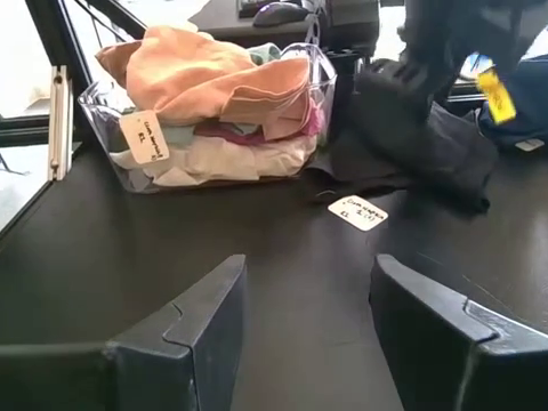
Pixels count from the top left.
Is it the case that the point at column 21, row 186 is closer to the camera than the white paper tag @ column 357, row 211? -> nope
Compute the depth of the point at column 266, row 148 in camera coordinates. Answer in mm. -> 385 mm
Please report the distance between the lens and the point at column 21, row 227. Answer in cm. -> 37.5 cm
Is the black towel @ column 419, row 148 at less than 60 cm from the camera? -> yep
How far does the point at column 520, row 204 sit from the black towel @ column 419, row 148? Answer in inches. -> 4.3 in
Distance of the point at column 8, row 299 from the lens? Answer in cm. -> 29.5 cm
